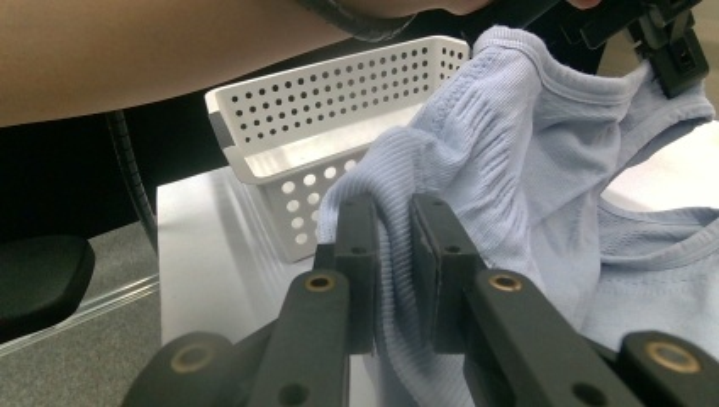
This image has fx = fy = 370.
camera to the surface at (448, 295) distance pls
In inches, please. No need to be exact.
I'd estimate 3 inches.

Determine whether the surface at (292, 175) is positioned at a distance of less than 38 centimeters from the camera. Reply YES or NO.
YES

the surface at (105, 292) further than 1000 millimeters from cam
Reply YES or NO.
YES

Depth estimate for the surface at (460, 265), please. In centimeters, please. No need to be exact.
The surface at (460, 265) sits about 8 centimeters away.

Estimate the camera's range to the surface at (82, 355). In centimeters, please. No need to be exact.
It's roughly 111 centimeters from the lens.

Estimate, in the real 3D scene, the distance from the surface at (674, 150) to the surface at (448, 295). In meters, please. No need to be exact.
Best guess: 0.39 meters.

